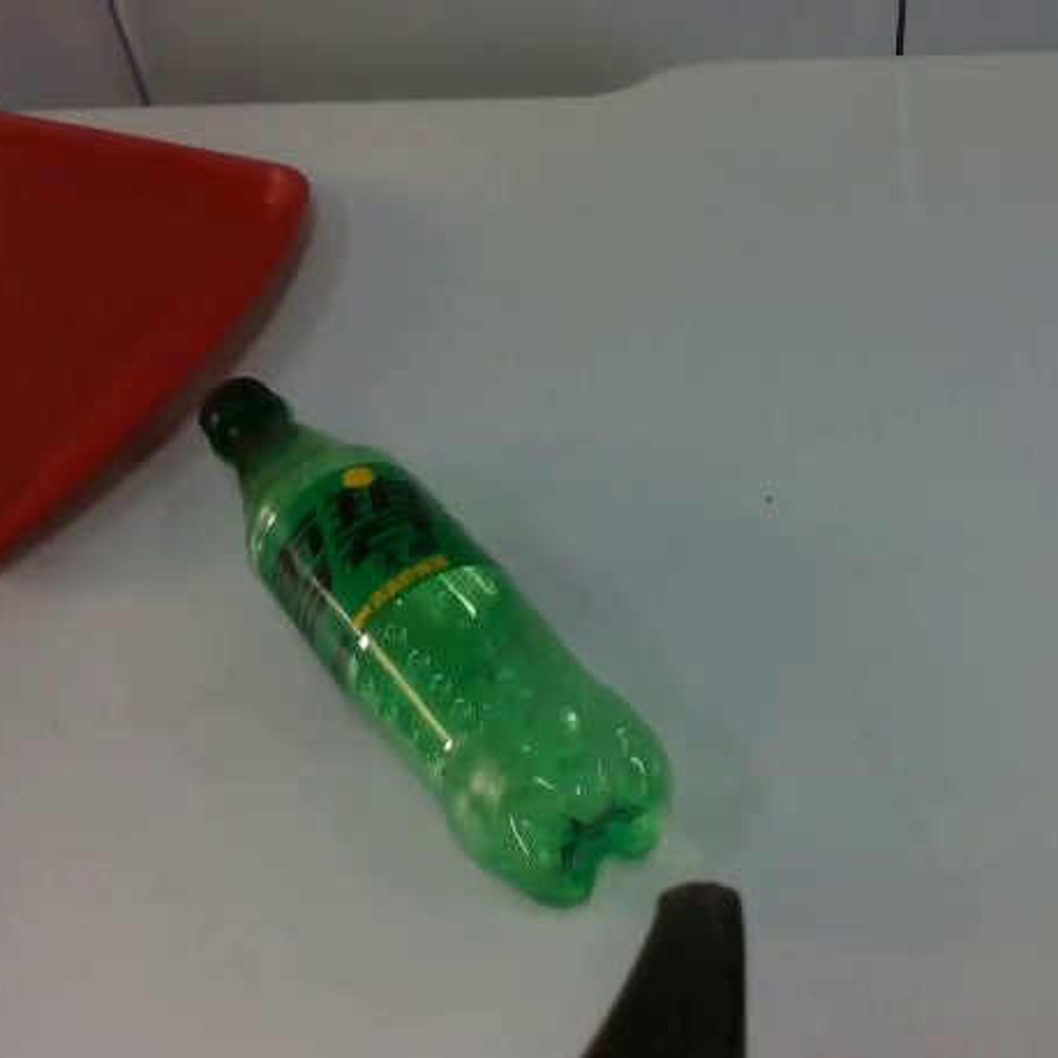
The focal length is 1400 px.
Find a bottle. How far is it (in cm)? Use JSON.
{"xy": [440, 671], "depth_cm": 42.7}
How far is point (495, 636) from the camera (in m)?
0.434
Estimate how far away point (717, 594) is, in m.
0.503
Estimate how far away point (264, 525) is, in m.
0.471
